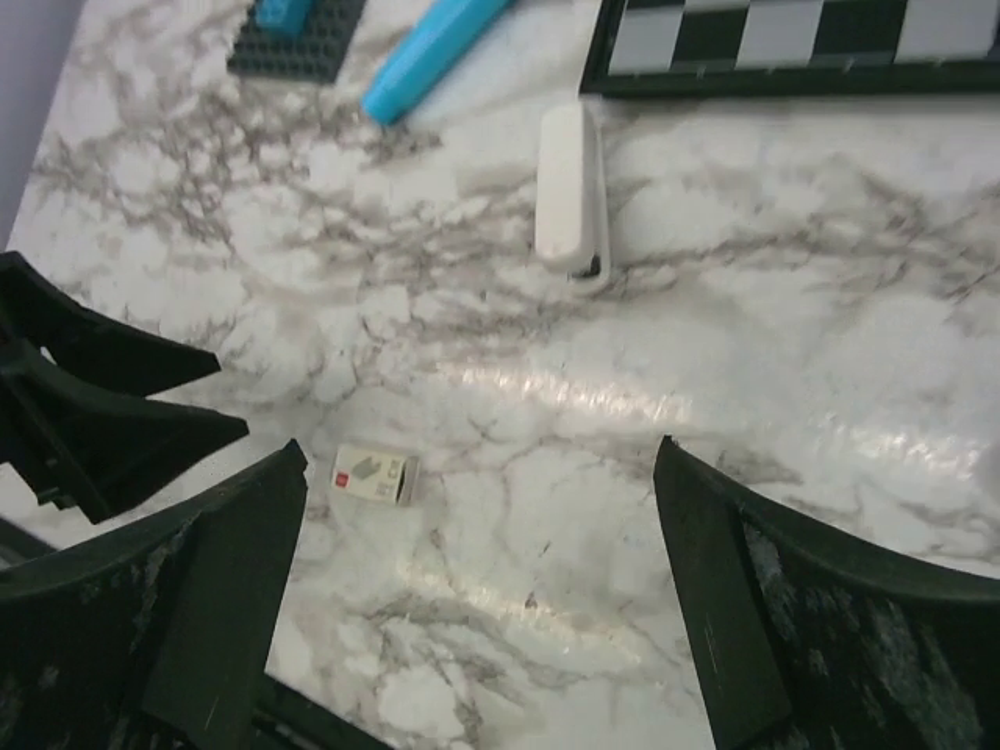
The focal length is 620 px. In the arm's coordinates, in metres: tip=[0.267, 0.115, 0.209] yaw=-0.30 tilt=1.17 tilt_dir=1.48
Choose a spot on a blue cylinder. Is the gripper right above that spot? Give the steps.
Blue cylinder: at (453, 24)
Where the gripper would land: (657, 497)
Error right in the image ~ -0.104 m
Error up in the image ~ 0.309 m
Image right, in the arm's axes = (cos(yaw), sin(yaw)) = (cos(-0.30), sin(-0.30)) = (0.955, -0.296)
Image up, in the arm's axes = (-sin(yaw), cos(yaw)) = (0.296, 0.955)
Move = error right * image right + error up * image up = -0.104 * (0.955, -0.296) + 0.309 * (0.296, 0.955) = (-0.008, 0.326) m
New position = tip + move = (0.267, 0.115) + (-0.008, 0.326) = (0.259, 0.441) m
Length of the move = sqrt((-0.008)**2 + 0.326**2) = 0.326 m
Lined up (within 0.02 m)? 0.326 >= 0.02, so no
